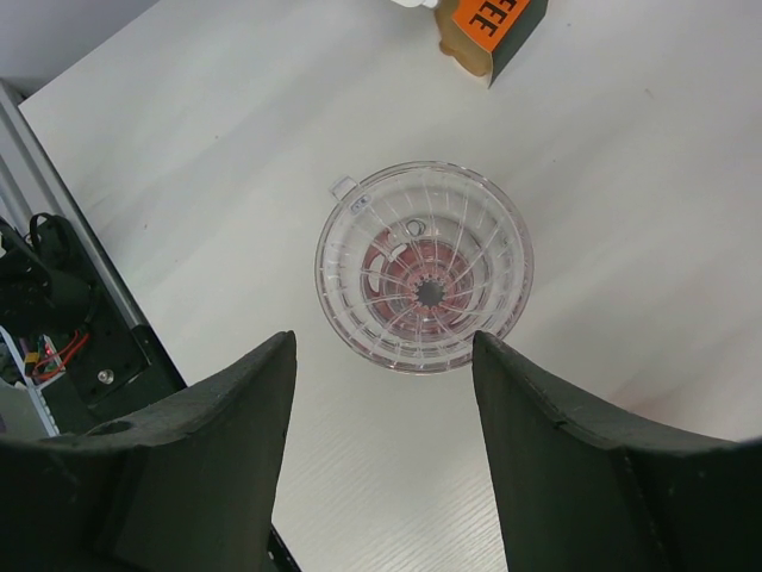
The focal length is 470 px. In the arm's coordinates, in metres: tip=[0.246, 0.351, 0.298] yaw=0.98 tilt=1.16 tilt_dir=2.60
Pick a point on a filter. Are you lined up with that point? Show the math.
Filter: at (424, 265)
Going straight down, the gripper lands at: (405, 365)
Error right in the picture ≈ 0.008 m
Error up in the picture ≈ 0.065 m
Picture right, in the arm's axes = (cos(yaw), sin(yaw)) = (cos(0.98), sin(0.98)) = (0.557, 0.830)
Picture up, in the arm's axes = (-sin(yaw), cos(yaw)) = (-0.830, 0.557)
Move = error right * picture right + error up * picture up = 0.008 * (0.557, 0.830) + 0.065 * (-0.830, 0.557) = (-0.049, 0.043) m
Target = tip + move = (0.246, 0.351) + (-0.049, 0.043) = (0.197, 0.394) m
Distance to move = sqrt((-0.049)^2 + 0.043^2) = 0.065 m
Lined up (within 0.02 m)? 0.065 >= 0.02, so no
